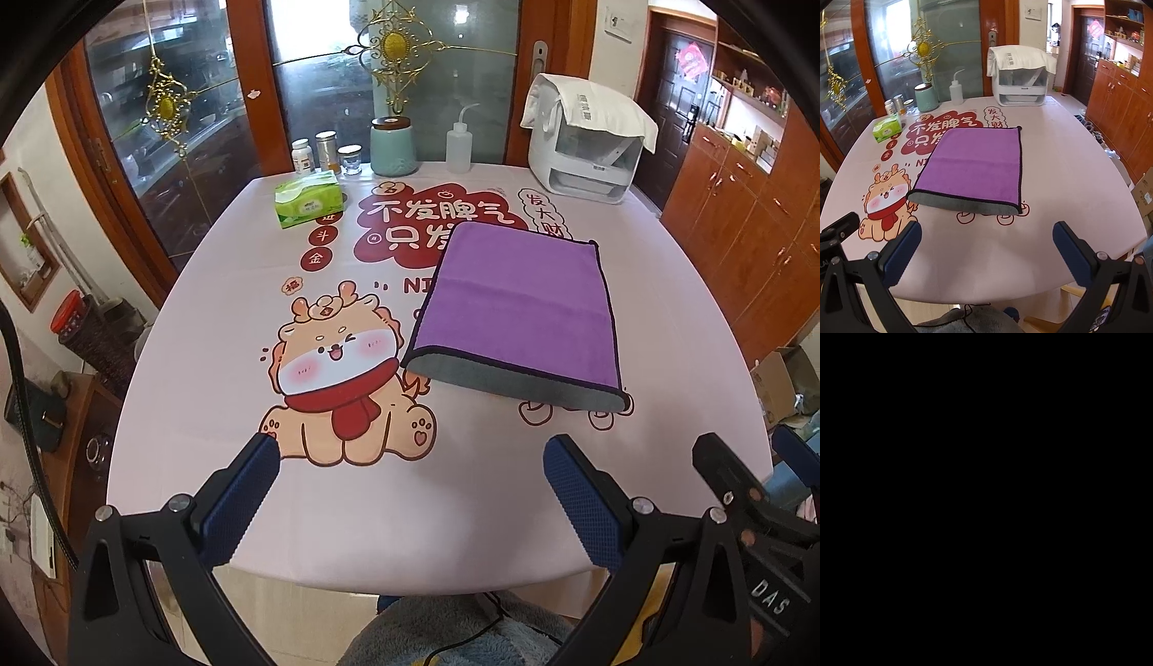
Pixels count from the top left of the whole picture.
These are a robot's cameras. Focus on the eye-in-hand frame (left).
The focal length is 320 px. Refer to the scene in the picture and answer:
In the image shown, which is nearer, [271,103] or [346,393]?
[346,393]

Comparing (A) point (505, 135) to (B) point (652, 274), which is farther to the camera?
(A) point (505, 135)

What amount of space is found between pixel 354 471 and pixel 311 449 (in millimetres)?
55

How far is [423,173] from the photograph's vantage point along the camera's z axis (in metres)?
0.686

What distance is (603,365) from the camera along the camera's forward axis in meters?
0.376

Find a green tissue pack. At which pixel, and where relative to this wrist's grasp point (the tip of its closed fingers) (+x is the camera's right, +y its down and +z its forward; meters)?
(307,197), offset (-0.192, -0.321, 0.403)

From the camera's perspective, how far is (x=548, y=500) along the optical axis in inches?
11.43

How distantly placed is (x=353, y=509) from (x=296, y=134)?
874 millimetres

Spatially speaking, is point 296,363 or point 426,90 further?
point 426,90

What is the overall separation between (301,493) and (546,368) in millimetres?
330

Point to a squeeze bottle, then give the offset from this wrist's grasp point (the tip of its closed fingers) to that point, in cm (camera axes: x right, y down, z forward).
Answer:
(458, 144), offset (11.9, -51.4, 49.4)

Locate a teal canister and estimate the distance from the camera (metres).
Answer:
(392,146), 0.608 metres

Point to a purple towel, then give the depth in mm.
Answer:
(518,302), 438 mm

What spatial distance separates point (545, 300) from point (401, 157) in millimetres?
468

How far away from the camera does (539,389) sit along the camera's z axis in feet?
1.143

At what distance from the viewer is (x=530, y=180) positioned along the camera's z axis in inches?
26.92

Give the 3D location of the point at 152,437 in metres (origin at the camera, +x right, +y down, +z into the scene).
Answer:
(-0.364, 0.128, 0.327)

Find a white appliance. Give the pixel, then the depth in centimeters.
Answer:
(588, 140), 51.5 centimeters

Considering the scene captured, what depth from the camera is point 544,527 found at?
0.273m

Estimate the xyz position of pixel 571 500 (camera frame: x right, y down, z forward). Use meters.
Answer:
(0.055, 0.051, 0.086)

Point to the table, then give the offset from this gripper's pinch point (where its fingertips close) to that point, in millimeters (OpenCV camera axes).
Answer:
[204,318], offset (-338, -83, 315)

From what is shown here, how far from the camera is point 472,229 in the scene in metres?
0.539

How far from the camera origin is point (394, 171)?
0.658 m
